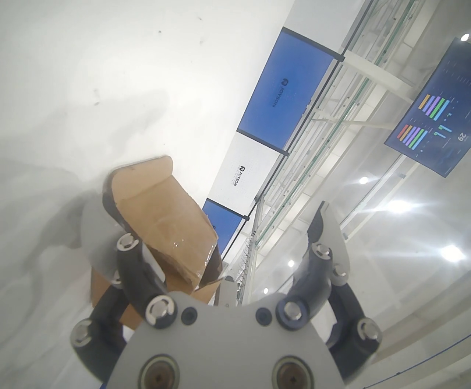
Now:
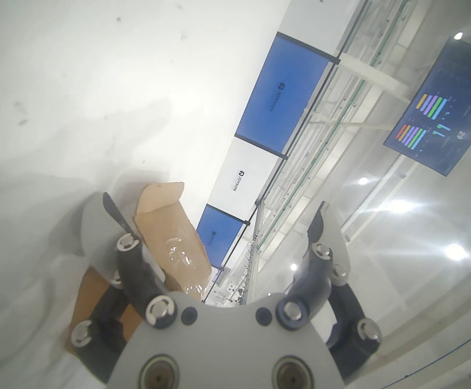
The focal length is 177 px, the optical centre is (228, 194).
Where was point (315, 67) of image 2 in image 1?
[319, 63]
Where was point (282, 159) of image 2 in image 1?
[283, 155]
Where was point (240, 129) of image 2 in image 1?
[242, 125]
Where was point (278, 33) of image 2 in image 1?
[283, 28]
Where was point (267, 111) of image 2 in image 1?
[270, 107]
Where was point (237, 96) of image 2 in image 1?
[240, 91]
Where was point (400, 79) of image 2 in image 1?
[405, 78]
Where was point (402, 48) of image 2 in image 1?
[408, 47]
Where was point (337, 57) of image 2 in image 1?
[341, 54]
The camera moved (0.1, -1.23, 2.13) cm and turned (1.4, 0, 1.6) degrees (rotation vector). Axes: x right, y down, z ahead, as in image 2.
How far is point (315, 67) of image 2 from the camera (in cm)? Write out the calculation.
In image 1: (319, 63)
Lens distortion: too large to triangulate
Depth ~ 236.7 cm
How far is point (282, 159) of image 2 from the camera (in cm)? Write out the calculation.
In image 1: (283, 155)
Lens distortion: small
Corrected for the turn = (283, 155) rotated by (-1.4, 0, -1.6) degrees = (282, 158)
Disparity in y = 158 - 159 = -1 px, too small to triangulate
Depth ~ 289.7 cm
